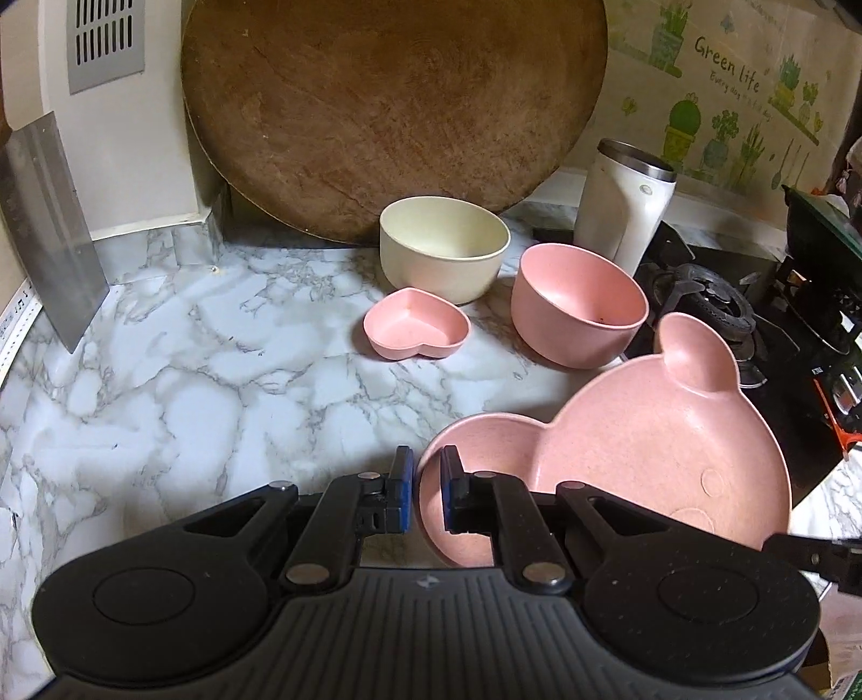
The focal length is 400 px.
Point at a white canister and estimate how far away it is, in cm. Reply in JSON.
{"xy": [630, 186], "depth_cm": 31.7}
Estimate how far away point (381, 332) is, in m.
0.297
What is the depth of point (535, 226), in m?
0.482
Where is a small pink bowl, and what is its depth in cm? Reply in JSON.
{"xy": [570, 285], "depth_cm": 35.5}
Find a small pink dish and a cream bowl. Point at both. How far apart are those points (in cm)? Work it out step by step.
Small pink dish: at (411, 322), depth ≈ 31.9 cm
Cream bowl: at (450, 266), depth ≈ 29.9 cm
Offset in the image plane ≈ 5.1 cm
Depth offset = 31.9 - 29.9 = 2.0 cm
Total distance = √(offset in the image plane² + depth offset²) = √(5.1² + 2.0²) = 5.5 cm
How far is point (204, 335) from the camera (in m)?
0.288
